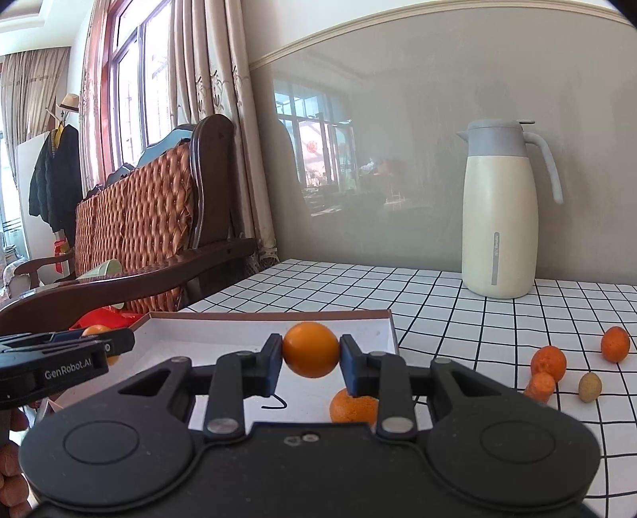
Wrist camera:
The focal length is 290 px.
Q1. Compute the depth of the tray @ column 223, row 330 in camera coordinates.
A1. 36.0 cm

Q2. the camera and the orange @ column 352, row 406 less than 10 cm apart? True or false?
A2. false

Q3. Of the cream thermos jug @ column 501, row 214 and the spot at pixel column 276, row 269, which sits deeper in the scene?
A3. the spot at pixel column 276, row 269

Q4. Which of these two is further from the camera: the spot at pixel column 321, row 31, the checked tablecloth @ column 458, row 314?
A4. the spot at pixel column 321, row 31

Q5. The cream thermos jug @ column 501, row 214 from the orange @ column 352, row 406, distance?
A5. 33.3 cm

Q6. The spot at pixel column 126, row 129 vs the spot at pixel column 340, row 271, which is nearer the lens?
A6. the spot at pixel column 340, row 271

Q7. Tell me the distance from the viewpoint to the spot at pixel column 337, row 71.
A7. 55.5 cm

